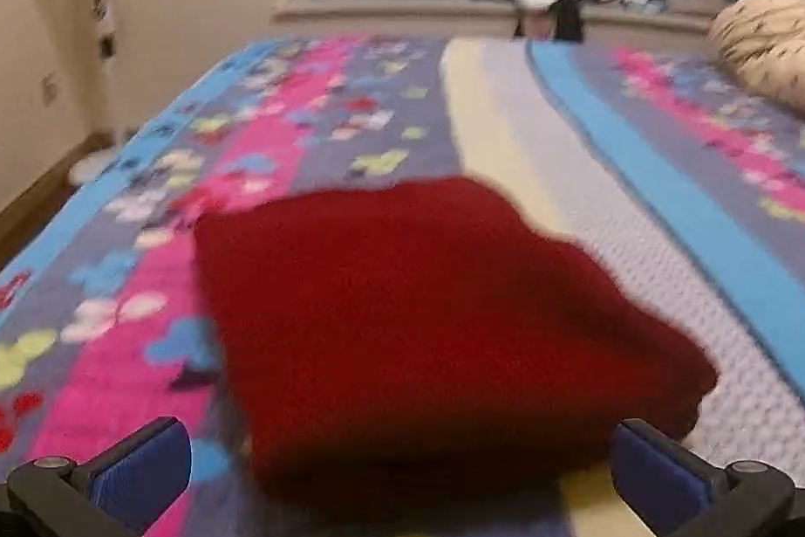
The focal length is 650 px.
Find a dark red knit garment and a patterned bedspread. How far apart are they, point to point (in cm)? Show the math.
Dark red knit garment: pixel (415, 347), depth ~ 32.4 cm
Patterned bedspread: pixel (730, 217), depth ~ 68.1 cm
Offset across the image ~ 38.1 cm
Depth offset = 68.1 - 32.4 = 35.7 cm
Distance = sqrt(offset across the image**2 + depth offset**2) = sqrt(38.1**2 + 35.7**2) = 52.2 cm
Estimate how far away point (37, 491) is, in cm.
7.9
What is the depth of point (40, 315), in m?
0.48
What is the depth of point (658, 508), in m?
0.11
